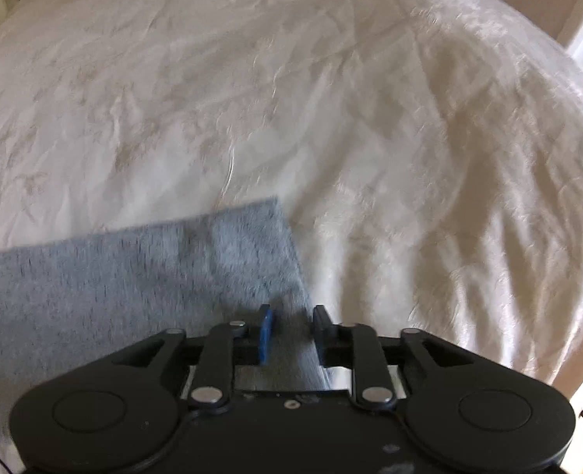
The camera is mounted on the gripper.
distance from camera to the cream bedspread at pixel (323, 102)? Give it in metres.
0.201 metres or so.
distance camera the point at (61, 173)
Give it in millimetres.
That's 187 millimetres.
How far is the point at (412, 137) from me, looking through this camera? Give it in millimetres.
Its depth is about 196 millimetres.
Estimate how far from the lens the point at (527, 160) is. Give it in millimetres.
It's 185 millimetres away.
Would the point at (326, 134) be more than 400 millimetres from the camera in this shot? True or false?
False
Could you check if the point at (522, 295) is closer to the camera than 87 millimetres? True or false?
False
